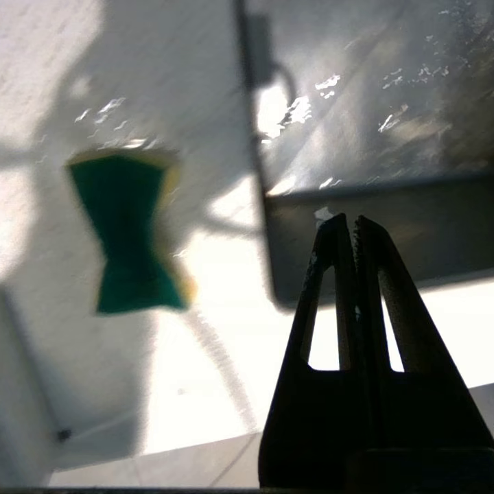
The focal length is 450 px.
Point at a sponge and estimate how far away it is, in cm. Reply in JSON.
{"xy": [130, 234], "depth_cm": 26.6}
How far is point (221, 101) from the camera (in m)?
0.248
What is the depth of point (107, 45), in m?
0.227
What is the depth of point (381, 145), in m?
0.494
